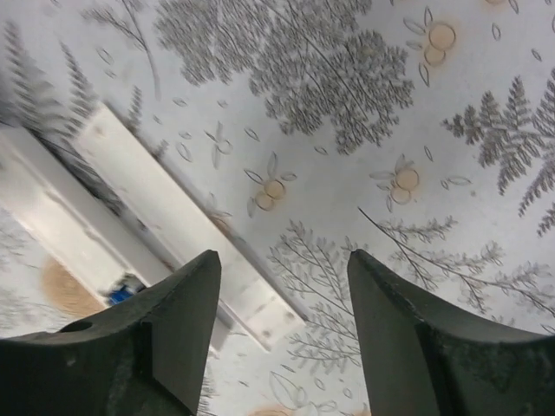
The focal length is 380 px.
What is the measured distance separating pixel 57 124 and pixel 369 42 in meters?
0.159

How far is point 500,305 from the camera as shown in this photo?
0.562ft

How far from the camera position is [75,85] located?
0.618 feet

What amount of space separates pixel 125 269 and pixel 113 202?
40 mm

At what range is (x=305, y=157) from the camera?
174 mm

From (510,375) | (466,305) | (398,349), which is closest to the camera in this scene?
(510,375)

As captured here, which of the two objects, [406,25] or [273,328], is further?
[273,328]

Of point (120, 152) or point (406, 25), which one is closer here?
point (406, 25)

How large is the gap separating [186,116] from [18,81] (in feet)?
0.305

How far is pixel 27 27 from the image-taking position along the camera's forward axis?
18.6cm

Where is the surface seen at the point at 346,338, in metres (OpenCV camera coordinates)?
(0.035, 0.067, 0.191)

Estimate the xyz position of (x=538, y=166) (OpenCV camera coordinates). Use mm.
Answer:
(111, -17, 155)

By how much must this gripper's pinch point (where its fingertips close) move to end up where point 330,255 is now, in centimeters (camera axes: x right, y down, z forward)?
(2.4, 0.3, 3.3)

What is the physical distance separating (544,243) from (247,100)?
0.147 metres

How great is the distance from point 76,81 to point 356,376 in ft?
0.680

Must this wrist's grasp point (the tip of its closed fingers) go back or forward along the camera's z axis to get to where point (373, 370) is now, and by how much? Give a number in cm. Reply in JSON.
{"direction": "back", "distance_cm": 4.1}

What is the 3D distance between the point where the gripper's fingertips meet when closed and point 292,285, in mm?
45

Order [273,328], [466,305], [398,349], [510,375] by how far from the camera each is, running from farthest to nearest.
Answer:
[273,328], [466,305], [398,349], [510,375]

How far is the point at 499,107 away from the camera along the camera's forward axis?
0.153m

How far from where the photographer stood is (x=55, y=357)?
0.046m

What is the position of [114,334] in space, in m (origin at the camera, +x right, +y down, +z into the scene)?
(-0.030, 0.023, 0.068)

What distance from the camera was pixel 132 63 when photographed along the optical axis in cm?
18.0

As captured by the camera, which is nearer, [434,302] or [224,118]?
[434,302]

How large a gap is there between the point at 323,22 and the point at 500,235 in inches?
4.78

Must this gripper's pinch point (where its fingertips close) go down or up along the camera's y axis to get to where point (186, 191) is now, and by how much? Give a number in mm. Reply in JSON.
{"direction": "up", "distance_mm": 28}

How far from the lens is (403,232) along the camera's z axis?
0.566ft

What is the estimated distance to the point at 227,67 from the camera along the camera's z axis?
17.1 centimetres
